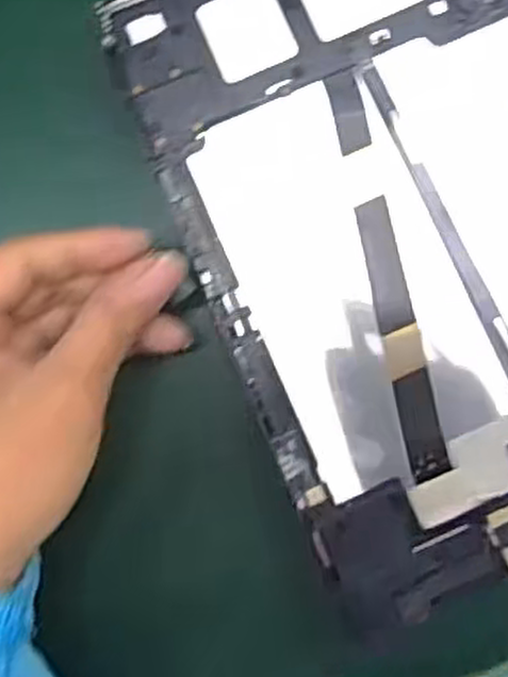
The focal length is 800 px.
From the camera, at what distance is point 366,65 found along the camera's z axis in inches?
10.95

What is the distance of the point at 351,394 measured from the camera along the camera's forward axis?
289 mm

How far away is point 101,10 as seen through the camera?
0.280 m

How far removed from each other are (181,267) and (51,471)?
7.1 centimetres

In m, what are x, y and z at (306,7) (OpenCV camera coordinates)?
(0.020, -0.123, 0.281)

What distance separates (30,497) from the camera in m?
0.243

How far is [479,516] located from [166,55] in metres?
0.195

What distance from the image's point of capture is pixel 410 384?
0.285 meters

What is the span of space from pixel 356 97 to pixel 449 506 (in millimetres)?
147

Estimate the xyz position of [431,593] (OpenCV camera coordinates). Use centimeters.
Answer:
(6.0, 8.2, 28.4)

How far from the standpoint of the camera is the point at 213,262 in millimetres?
286

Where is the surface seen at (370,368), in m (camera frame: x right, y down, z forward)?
(0.041, 0.009, 0.287)

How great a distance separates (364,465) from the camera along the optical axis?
0.944ft

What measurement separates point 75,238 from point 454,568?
0.546 ft

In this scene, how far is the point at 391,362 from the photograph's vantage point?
28.5cm

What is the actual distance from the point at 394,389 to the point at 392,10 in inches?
5.43

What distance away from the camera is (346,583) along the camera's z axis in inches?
11.28
